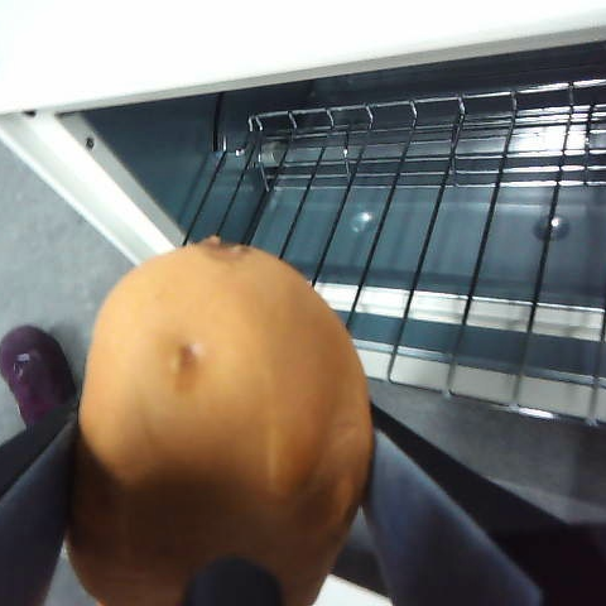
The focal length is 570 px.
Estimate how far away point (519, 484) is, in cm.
25.8
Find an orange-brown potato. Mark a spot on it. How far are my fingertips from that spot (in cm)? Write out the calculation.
Where the fingertips would meet: pixel (225, 411), depth ≈ 13.4 cm
Orange-brown potato: pixel (225, 442), depth ≈ 9.0 cm
Ahead = object depth - fingertip depth = 9.0 - 13.4 = -4.4 cm
Right of the fingertips ≈ 0.0 cm
Down from the fingertips ≈ -0.3 cm
Distance = √(ahead² + right² + down²) = √((-4.4)² + 0.0² + (-0.3)²) = 4.4 cm
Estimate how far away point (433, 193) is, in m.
0.321
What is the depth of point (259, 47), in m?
0.160
